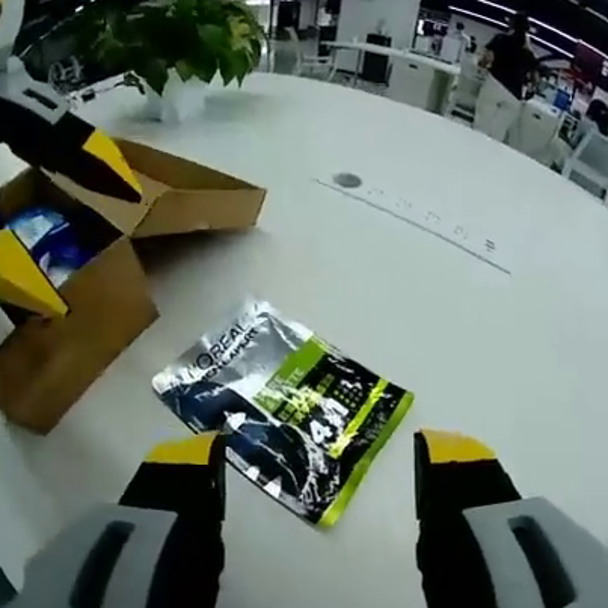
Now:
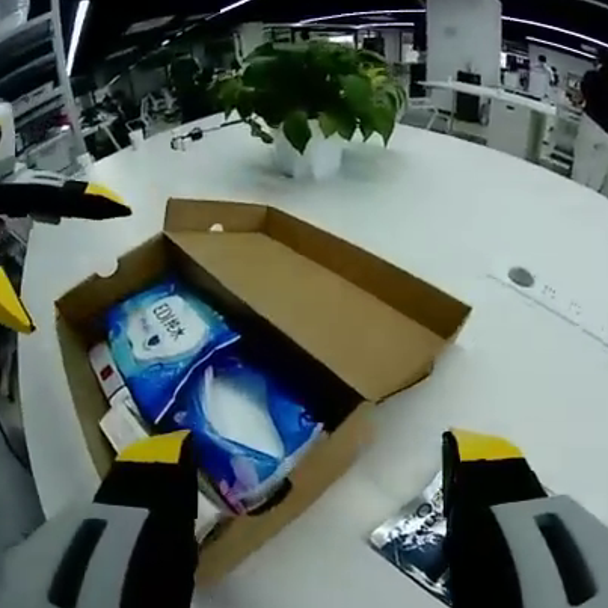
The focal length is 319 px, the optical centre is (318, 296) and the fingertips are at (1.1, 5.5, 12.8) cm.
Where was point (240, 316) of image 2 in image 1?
[73, 210]
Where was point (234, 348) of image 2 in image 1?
[65, 234]
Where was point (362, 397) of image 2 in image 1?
[122, 234]
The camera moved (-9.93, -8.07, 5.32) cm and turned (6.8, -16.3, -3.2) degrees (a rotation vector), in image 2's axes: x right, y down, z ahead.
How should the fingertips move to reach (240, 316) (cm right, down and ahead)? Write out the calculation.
In image 1: (73, 210)
Lens distortion: too large to triangulate
Depth by eye ≈ 24.6 cm
Right of the camera = (x - centre x) × depth / focal length = (240 - 318) × 24.6 / 319 = -6.0 cm
Down from the camera = (y - centre y) × depth / focal length = (316 - 296) × 24.6 / 319 = 1.5 cm
Offset = (right, down, depth) - fingertips = (-6.0, 1.5, 24.6) - (1.1, 5.5, 12.8) = (-7.1, -4.0, 11.8) cm
If I closed now, would that point be between the fingertips? no
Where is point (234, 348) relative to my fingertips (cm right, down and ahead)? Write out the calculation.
In image 1: (65, 234)
Lens distortion: too large to triangulate
Depth by eye ≈ 24.1 cm
Right of the camera ≈ -6.6 cm
Down from the camera ≈ 4.1 cm
Offset = (right, down, depth) - fingertips = (-6.6, 4.1, 24.1) - (1.1, 5.5, 12.8) = (-7.7, -1.4, 11.3) cm
If I closed now, would that point be between the fingertips? no
